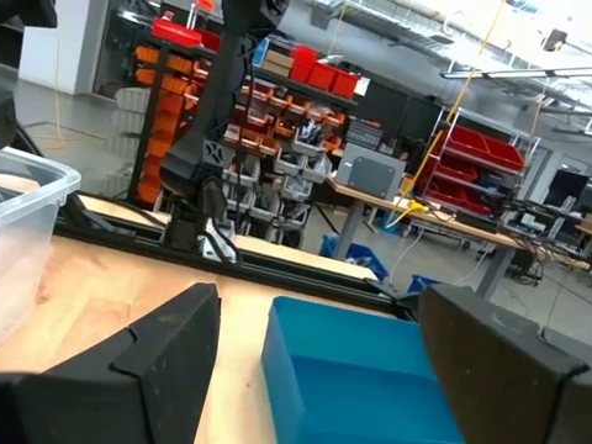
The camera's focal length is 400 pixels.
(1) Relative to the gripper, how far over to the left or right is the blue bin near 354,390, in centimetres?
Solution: 6.9cm to the right or so.
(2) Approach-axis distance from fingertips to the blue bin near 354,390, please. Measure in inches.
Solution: 9.5in.
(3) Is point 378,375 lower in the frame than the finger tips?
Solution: Yes.
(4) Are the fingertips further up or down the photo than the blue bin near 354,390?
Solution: In the photo, the fingertips appear further up.
